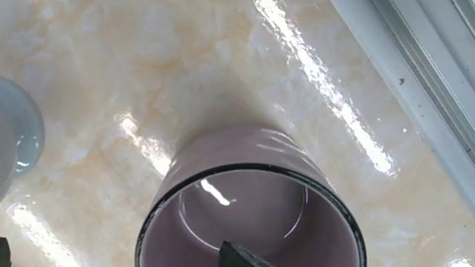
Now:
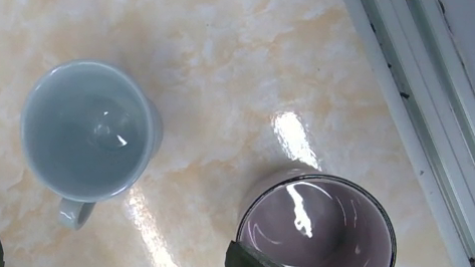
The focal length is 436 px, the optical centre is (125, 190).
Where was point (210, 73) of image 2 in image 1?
[74, 23]
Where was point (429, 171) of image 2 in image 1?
[411, 74]
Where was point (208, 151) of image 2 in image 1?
[105, 128]
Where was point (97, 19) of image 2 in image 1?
out of view
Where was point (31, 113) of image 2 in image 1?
out of view
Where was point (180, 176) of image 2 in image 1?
[81, 168]
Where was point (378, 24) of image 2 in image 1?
out of view
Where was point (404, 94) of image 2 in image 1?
out of view
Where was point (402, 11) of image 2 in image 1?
out of view
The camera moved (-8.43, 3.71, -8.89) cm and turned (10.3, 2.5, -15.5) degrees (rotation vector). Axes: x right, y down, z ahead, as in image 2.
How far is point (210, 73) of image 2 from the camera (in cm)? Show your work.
Same point in image 1: (74, 23)
Lens distortion: small
Corrected for the turn = (74, 23) rotated by (-10.3, -2.5, 15.5) degrees = (92, 97)
Disparity in x = 92 - 210 = -118 px
Pixels from centre = 92 - 125 = -33 px
Depth = (focal length * move right - pixels from centre * move ahead) / disparity = (436 * (-8.43) - (-33) * (-8.89)) / (-118) = (-3675.48 - 293.37) / (-118) = -3968.85 / (-118) = 33.6 cm
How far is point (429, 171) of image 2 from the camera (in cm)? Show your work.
Same point in image 1: (411, 74)
Lens distortion: small
Corrected for the turn = (411, 74) rotated by (-10.3, -2.5, 15.5) degrees = (390, 230)
Disparity in y = 230 - 171 = 59 px
Pixels from centre = 230 - 190 = 40 px
Depth = (focal length * move down - pixels from centre * move ahead) / disparity = (436 * 3.71 - 40 * (-8.89)) / 59 = (1617.56 - (-355.6)) / 59 = 1973.16 / 59 = 33.4 cm
